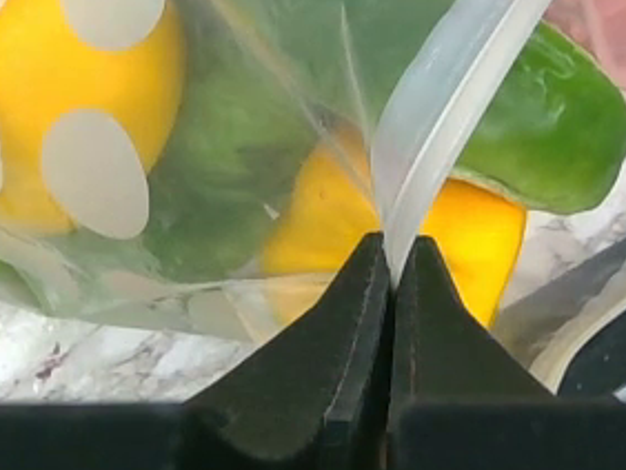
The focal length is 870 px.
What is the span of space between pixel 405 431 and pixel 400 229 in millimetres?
96

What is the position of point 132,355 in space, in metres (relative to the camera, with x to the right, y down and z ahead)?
(-0.070, 0.046, 0.362)

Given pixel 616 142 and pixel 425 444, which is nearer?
pixel 425 444

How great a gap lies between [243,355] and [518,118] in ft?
0.693

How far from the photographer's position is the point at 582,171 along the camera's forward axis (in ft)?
0.689

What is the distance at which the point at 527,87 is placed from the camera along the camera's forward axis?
192 millimetres

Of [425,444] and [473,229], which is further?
[473,229]

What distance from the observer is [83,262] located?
0.736 ft

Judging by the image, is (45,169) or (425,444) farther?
(45,169)

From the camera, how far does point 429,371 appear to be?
8.7cm

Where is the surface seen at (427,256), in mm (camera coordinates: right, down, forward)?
(17, 3, 129)

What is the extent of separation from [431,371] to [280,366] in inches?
0.60

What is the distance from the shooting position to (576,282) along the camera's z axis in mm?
446

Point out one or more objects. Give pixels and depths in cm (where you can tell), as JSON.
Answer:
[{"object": "green toy vegetable", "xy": [389, 21]}, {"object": "zip-top bag", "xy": [256, 21]}, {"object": "zipper", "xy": [489, 21]}, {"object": "yellow fruit", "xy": [34, 54], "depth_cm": 19.7}]

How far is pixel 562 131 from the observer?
0.660 feet

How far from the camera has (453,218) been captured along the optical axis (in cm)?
21.3

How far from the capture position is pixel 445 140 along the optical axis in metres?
0.130

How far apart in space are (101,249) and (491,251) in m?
0.096
